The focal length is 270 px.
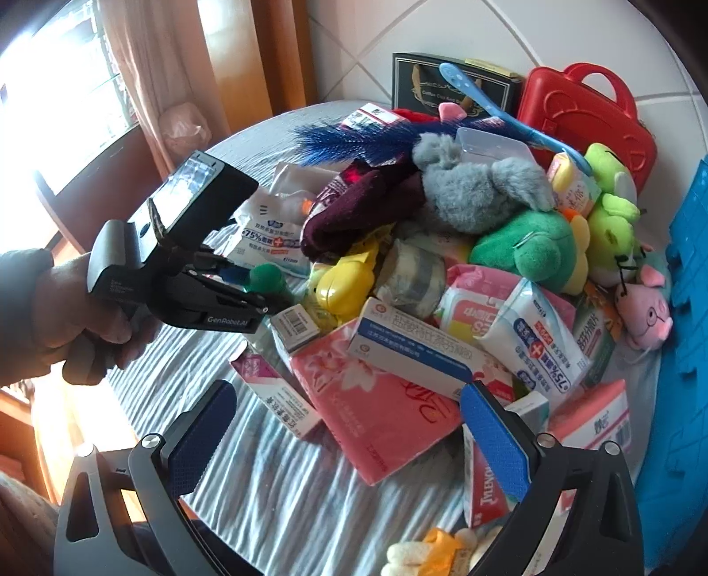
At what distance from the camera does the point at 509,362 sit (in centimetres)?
18.0

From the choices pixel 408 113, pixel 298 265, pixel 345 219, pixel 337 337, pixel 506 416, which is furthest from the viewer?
pixel 408 113

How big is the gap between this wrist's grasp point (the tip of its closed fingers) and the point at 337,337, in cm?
8.1

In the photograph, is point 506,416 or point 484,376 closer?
point 506,416

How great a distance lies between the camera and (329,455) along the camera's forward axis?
0.207m

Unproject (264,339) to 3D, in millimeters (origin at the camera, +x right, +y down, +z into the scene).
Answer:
(-79, 34, 247)

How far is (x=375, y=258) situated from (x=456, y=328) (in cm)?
9.8

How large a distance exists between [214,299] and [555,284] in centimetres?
26.8

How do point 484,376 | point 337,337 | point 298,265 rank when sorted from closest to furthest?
point 484,376, point 337,337, point 298,265

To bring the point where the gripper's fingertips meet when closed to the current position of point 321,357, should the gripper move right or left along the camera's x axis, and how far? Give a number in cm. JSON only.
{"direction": "left", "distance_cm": 2.2}

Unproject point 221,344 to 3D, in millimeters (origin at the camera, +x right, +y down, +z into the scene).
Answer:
(-137, 45, 268)

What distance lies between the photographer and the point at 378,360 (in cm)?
17.6

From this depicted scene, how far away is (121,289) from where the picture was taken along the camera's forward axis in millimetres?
111

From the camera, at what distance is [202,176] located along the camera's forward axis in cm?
13.2

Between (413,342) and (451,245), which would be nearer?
(413,342)

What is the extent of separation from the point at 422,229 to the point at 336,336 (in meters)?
0.146

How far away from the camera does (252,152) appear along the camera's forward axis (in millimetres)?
499

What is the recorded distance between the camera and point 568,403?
0.188 m

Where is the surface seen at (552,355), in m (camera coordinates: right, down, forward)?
(0.163, 0.042, 0.171)

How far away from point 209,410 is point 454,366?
15.3cm

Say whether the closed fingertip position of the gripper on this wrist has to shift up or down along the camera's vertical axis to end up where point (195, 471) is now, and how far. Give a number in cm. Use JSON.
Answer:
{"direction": "down", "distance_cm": 2.1}

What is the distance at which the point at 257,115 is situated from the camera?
0.756m

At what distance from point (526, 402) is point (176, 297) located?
24.3cm

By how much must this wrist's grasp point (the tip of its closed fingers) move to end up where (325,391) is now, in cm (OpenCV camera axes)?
(-1.8, 2.6, 5.9)

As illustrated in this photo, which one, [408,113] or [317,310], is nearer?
[317,310]

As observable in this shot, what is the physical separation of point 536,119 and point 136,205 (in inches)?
68.52

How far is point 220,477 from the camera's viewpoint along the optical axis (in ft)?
0.637
